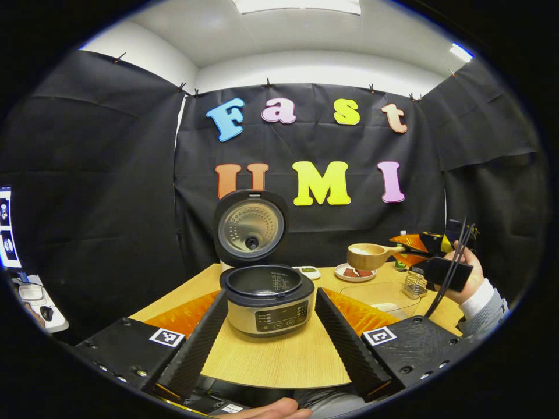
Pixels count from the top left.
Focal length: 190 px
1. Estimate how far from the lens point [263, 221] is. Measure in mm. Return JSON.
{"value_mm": 531}
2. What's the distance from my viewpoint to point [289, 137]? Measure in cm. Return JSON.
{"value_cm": 108.0}
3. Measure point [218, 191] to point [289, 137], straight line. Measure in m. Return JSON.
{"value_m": 0.580}
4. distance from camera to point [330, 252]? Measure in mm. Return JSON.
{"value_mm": 1065}
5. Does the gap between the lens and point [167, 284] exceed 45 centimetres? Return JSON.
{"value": true}
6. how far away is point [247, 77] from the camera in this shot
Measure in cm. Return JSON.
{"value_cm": 106.7}
